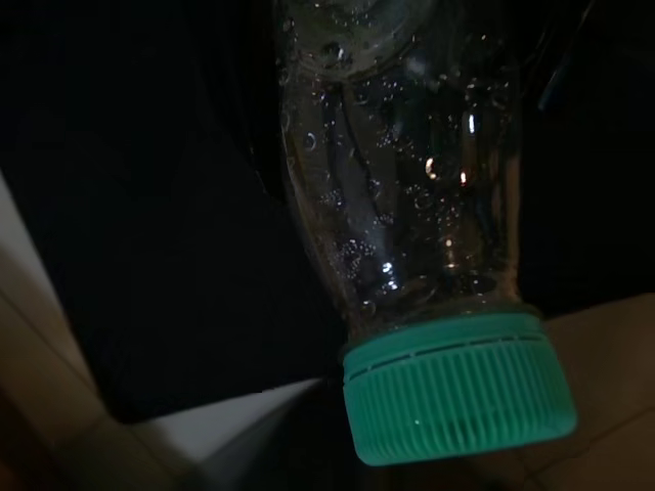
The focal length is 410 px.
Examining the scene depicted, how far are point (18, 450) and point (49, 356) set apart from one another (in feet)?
0.632

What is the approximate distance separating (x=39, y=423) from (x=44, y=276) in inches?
13.50

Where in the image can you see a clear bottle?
[408,206]

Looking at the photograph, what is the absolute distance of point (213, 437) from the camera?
2.924 feet

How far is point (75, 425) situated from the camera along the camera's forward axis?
3.089 feet

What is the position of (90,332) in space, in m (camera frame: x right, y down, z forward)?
(-0.521, 0.178, 0.878)

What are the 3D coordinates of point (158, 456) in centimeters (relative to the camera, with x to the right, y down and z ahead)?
(-39.4, 47.3, 92.6)

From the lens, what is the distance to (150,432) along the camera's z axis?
2.998ft

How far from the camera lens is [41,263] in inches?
34.15

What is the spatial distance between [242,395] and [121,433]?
0.327 metres

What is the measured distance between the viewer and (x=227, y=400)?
862 mm

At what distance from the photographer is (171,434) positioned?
2.980 feet

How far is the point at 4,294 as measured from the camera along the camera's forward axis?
90.0 centimetres

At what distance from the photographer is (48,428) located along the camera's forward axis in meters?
0.937

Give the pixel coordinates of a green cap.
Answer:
(454, 383)

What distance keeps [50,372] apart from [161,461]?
327 mm
